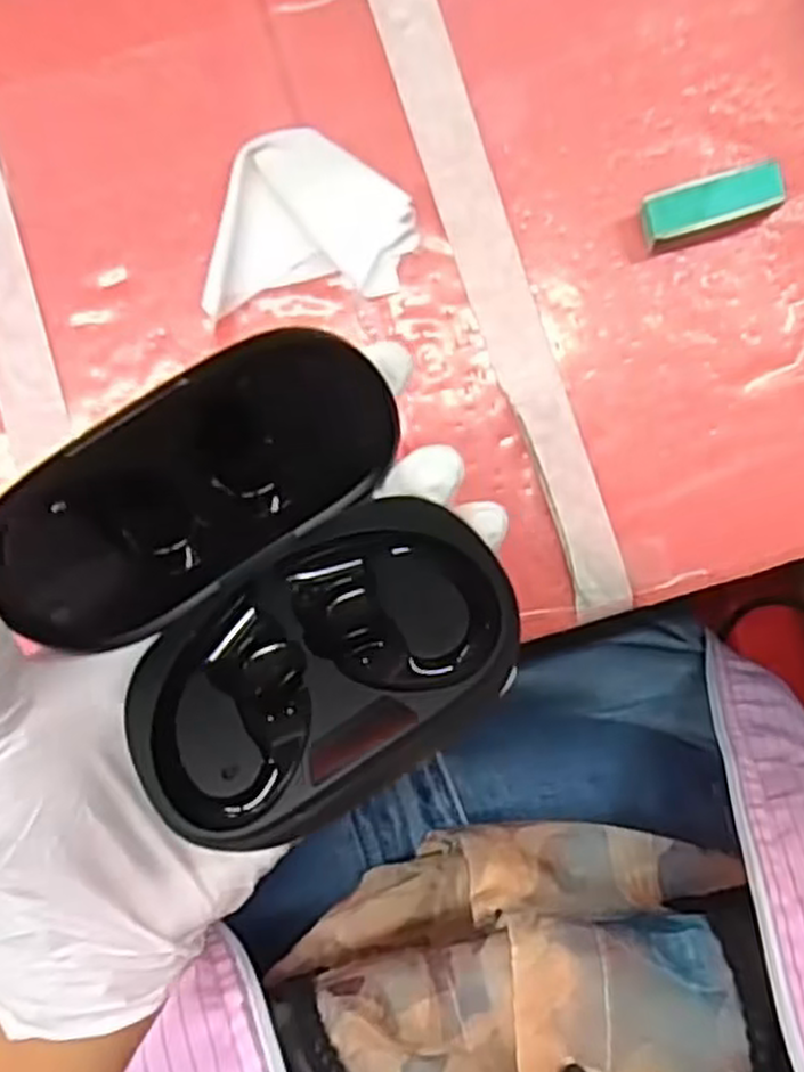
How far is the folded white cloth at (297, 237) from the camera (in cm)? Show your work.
Opposite edges: (216, 236), (419, 236)
Real span ≈ 6.1 cm
Apparent span = 419 - 216 = 203 px
Focal length ≈ 910 px
Depth = focal length × real span / apparent span = 910 × 6.1 / 203 = 27.3 cm
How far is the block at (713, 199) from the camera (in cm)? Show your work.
Opposite edges: (641, 225), (784, 182)
Real span ≈ 4.5 cm
Apparent span = √((784 - 641)² + (225 - 182)²) = 149 px
Depth = focal length × real span / apparent span = 910 × 4.5 / 149 = 27.5 cm
